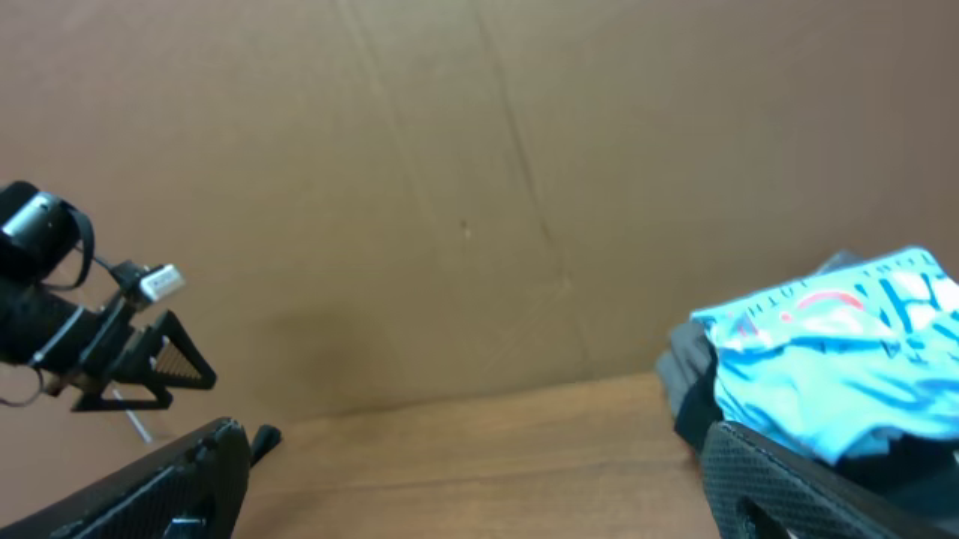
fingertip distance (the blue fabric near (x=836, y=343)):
39.8 centimetres.
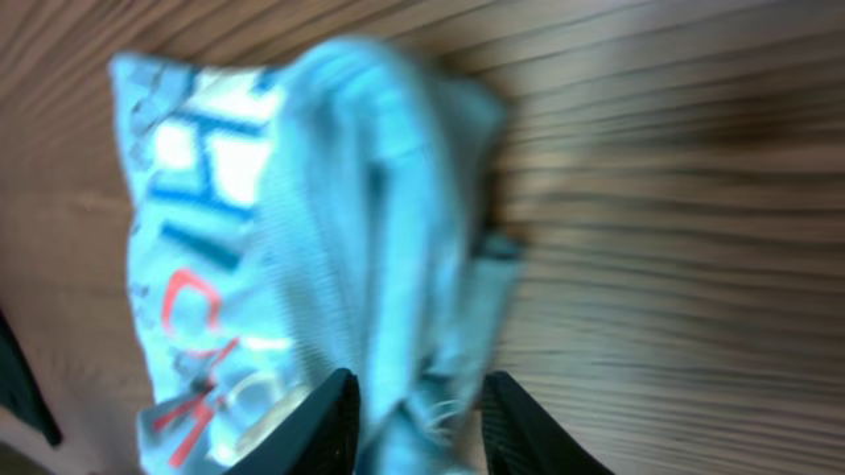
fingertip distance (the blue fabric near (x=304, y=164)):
7.2 centimetres.
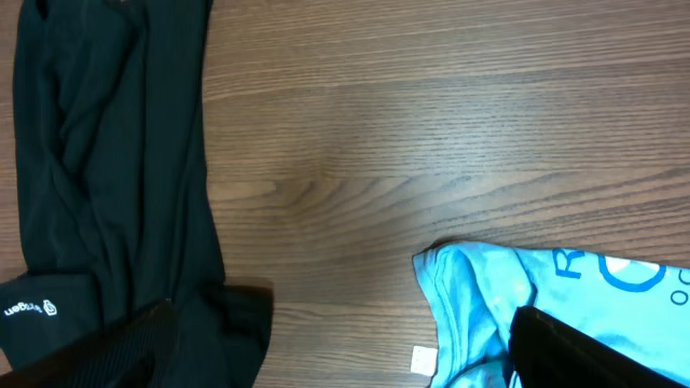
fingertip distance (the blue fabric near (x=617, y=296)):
33.3 centimetres.
